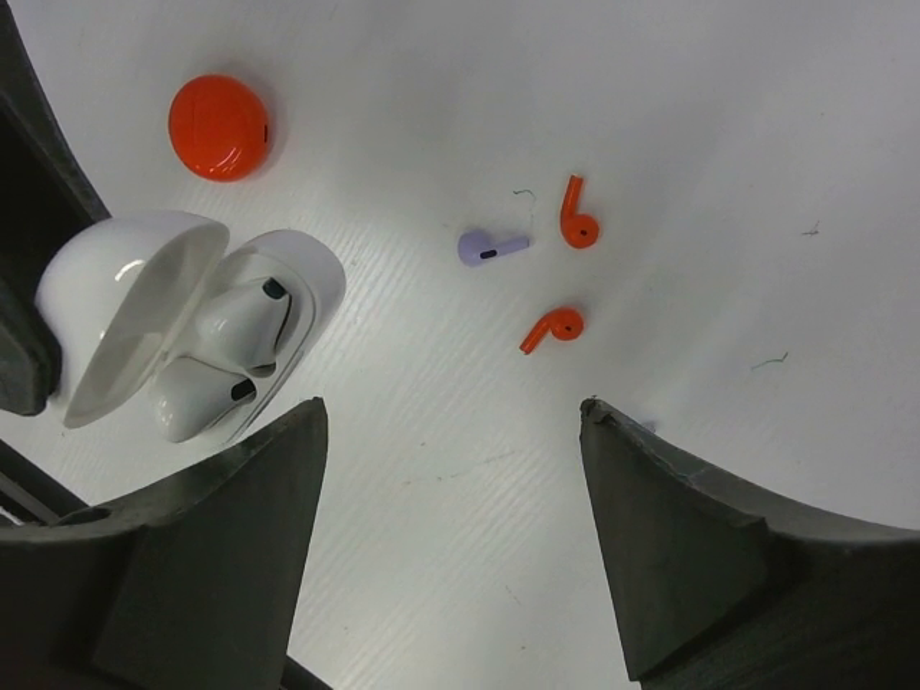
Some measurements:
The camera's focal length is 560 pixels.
Query: fingertips to the open charging case seen at (137, 288) under 2 inches? Reply YES or NO.
Result: NO.
Query: The purple earbud seen at (489, 247): nearer than 10 inches to the end effector's fingertips? Reply YES or NO.
Result: YES.
